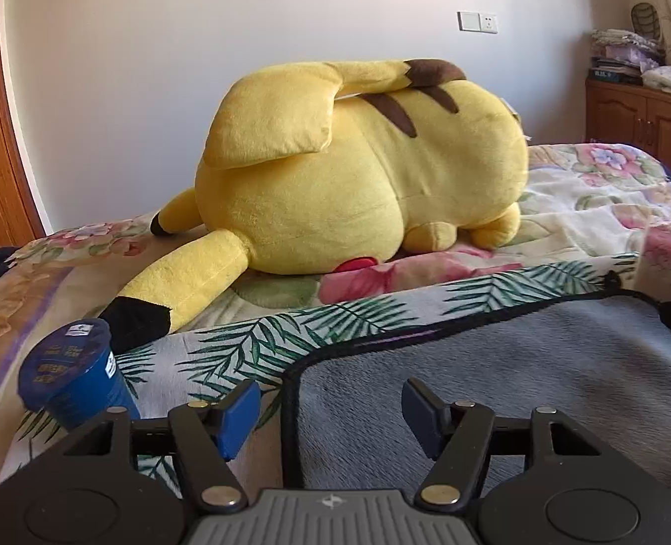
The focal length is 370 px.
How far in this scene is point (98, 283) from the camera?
402mm

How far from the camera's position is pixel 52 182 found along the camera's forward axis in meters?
1.20

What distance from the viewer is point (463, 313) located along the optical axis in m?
0.26

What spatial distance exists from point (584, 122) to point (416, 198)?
1598mm

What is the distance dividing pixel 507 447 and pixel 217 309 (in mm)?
287

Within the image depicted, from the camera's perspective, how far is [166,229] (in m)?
0.50

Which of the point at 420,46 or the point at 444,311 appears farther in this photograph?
the point at 420,46

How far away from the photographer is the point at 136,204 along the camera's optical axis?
4.360ft

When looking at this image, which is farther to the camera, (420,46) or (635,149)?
(420,46)

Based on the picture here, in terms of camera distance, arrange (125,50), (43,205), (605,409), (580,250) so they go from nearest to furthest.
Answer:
(605,409)
(580,250)
(125,50)
(43,205)

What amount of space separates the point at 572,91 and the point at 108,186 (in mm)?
2025

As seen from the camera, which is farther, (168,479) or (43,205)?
(43,205)

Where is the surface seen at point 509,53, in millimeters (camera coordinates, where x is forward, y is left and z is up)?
(1199, -703, 911)

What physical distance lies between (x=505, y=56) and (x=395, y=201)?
1331mm

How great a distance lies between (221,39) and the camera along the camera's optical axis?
1086 millimetres

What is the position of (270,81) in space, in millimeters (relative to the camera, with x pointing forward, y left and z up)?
(315, 61, 182)

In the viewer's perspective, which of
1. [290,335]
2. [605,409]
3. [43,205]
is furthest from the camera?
[43,205]

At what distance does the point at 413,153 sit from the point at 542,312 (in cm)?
20.5

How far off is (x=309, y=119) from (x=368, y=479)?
284 mm

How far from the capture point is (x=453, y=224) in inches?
15.47

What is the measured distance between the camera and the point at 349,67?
0.34 metres

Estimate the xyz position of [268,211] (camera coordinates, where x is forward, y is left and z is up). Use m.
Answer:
(0.326, 0.059, 0.055)

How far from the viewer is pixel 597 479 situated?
0.171 feet
